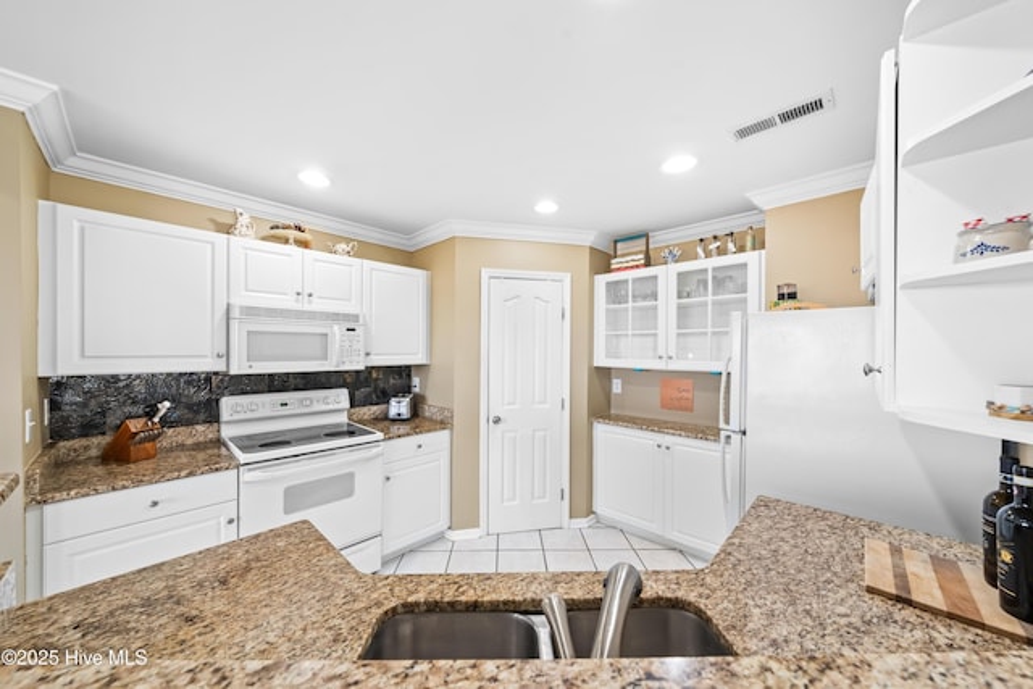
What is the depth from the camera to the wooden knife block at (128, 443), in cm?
206.2
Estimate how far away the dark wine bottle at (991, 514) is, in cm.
97.0
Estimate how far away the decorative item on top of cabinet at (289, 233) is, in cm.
269.1
